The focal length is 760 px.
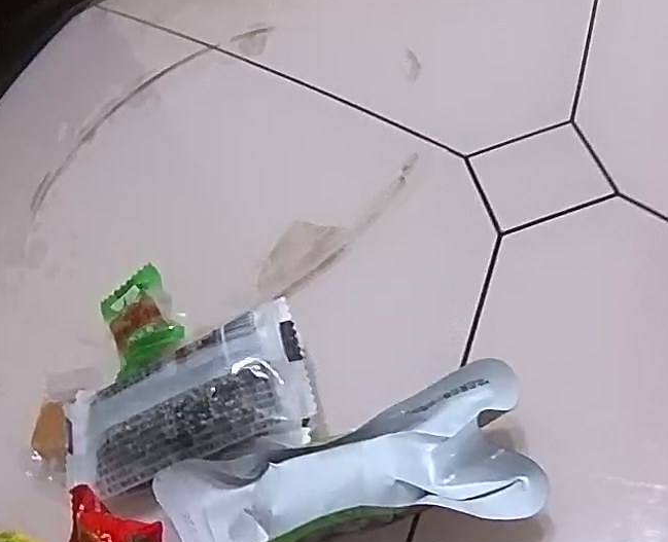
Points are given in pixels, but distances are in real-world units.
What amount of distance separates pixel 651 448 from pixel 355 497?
0.084 meters

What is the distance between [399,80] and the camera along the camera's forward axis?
1.132ft

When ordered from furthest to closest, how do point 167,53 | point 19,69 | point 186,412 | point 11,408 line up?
point 19,69, point 167,53, point 11,408, point 186,412

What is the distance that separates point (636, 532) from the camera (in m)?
0.183

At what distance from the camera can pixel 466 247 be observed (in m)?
0.267

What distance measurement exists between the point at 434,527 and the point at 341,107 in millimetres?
205

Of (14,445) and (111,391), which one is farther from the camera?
(14,445)

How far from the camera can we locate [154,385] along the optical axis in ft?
0.803

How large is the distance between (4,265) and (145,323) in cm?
14.1

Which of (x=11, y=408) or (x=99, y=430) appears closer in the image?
(x=99, y=430)

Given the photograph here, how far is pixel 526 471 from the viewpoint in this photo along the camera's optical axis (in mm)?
183

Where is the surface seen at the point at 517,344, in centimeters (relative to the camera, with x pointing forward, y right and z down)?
(23.5, 5.7, 2.2)

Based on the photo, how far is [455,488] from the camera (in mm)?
187

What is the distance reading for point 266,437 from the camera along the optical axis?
8.93 inches

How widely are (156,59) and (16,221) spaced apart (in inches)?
5.17

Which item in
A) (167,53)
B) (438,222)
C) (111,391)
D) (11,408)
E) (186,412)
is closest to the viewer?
(186,412)

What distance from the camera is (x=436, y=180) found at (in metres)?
0.294

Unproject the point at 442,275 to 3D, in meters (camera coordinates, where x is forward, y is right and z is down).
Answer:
(0.263, 0.037, 0.001)

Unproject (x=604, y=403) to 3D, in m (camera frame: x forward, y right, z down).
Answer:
(0.211, 0.078, 0.037)

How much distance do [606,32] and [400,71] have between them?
9.6 centimetres

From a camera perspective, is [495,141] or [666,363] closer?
[666,363]

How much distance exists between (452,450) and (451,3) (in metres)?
0.263

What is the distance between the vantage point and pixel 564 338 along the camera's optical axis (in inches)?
9.03
